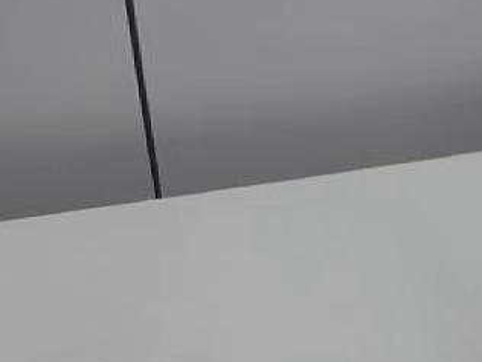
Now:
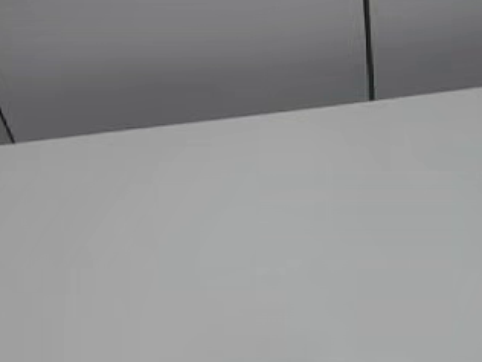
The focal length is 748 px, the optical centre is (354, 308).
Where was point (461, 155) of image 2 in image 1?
[257, 273]
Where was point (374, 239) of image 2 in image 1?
out of view
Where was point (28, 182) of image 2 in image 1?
out of view
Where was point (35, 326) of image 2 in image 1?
out of view
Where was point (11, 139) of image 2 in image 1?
out of view
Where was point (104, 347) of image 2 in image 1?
out of view
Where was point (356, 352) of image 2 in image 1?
out of view
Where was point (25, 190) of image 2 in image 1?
out of view
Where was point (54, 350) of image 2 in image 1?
out of view
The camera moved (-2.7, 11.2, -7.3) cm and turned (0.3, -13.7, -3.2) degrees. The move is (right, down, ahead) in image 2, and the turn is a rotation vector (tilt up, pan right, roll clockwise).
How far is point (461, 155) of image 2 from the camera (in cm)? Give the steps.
In image 1: (257, 273)
Lens distortion: small
Corrected for the turn = (257, 273) rotated by (-0.3, 13.7, 3.2) degrees = (439, 277)
Parallax in y = 277 - 155 = 122 px
Pixels from centre = 277 - 308 = -31 px
Depth = (focal length × move down - pixels from centre × move ahead) / parallax = (748 × 11.2 - (-31) × (-7.3)) / 122 = (8377.6 - 226.3) / 122 = 8151.3 / 122 = 66.8 cm
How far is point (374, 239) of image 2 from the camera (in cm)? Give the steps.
In image 1: out of view, so can't triangulate
Depth ≈ 59.3 cm
